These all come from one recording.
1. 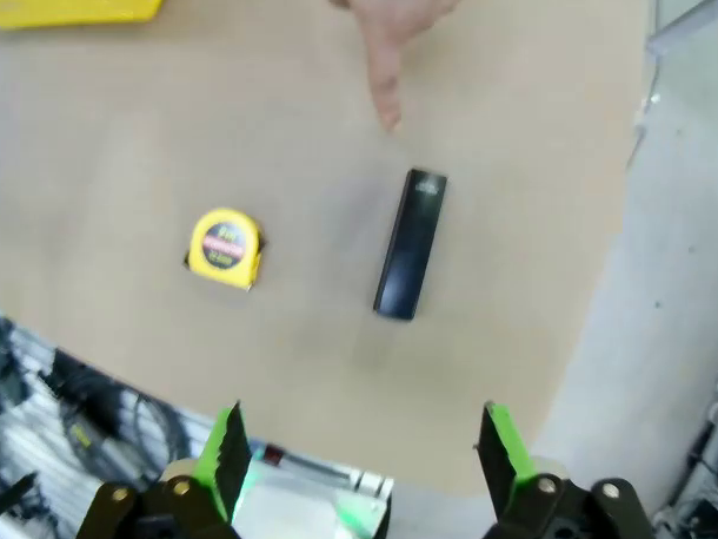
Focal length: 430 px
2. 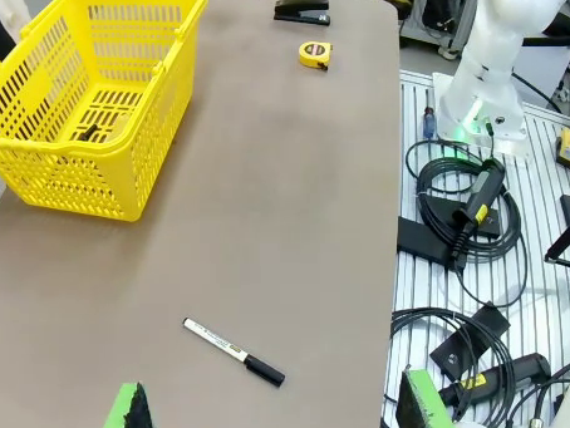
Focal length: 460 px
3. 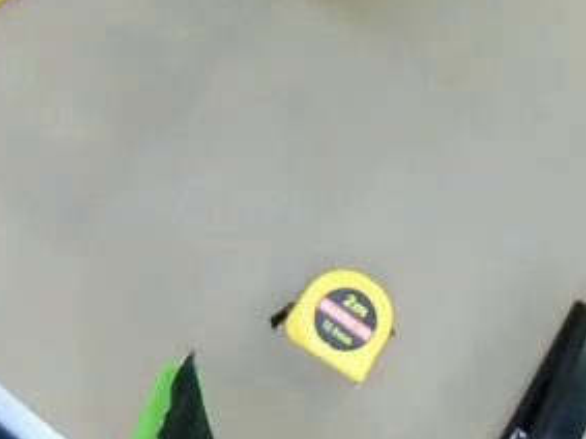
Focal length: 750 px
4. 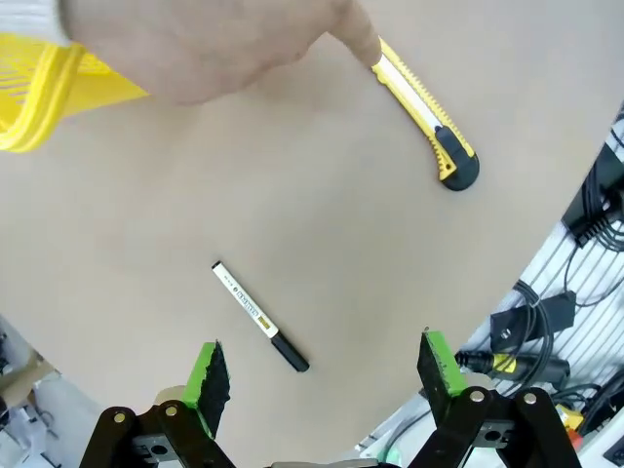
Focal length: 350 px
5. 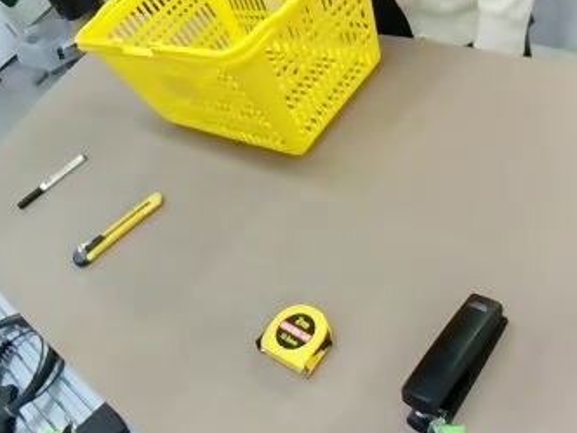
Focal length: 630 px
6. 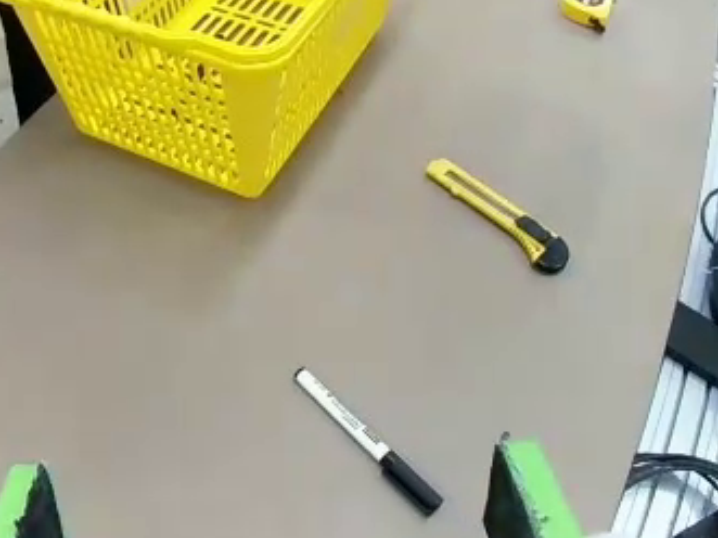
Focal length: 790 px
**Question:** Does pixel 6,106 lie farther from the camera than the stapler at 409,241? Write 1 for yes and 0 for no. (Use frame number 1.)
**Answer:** 1

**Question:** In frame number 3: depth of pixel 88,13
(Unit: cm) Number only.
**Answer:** 49.7

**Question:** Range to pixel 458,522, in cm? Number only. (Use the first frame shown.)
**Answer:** 135.0

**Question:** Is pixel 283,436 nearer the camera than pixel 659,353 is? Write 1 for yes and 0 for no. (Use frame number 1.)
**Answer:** 1

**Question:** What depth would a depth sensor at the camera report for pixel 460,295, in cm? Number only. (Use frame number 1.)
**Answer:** 35.3

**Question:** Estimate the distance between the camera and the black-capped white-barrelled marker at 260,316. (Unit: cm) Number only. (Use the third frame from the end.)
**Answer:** 32.7

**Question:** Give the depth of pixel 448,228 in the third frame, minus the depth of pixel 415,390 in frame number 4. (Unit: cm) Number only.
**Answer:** 15.1

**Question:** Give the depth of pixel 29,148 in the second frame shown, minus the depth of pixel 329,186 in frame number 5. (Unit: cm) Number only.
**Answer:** -27.4

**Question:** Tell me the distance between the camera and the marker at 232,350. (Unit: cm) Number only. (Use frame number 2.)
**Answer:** 50.4

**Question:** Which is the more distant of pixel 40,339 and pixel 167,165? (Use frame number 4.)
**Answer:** pixel 40,339

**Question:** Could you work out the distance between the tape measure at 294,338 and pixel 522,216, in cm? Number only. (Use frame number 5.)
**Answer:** 24.4

